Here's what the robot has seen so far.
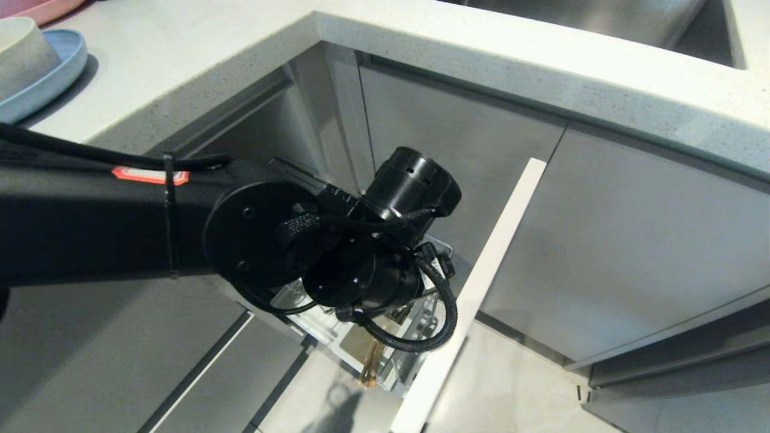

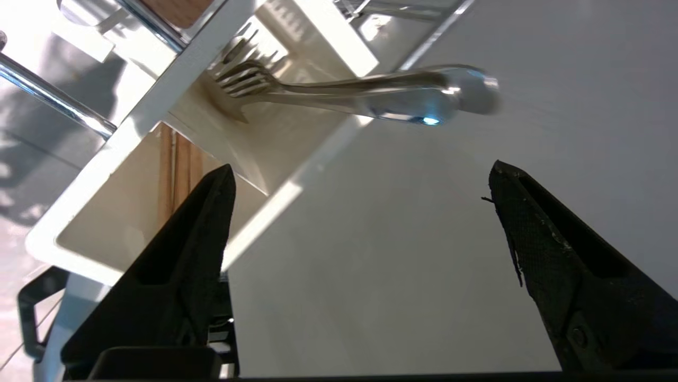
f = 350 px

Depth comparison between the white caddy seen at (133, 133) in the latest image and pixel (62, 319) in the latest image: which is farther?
pixel (62, 319) in the latest image
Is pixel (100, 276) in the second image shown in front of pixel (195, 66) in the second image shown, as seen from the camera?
no
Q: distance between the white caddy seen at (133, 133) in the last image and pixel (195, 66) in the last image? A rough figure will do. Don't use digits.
four centimetres
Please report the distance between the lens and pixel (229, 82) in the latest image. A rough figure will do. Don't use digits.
twenty-four centimetres
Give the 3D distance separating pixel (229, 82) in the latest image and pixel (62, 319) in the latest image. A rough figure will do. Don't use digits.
fifty-two centimetres
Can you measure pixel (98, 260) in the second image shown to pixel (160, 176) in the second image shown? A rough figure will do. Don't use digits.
seven centimetres
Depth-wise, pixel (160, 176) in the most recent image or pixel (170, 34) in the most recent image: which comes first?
pixel (170, 34) in the most recent image
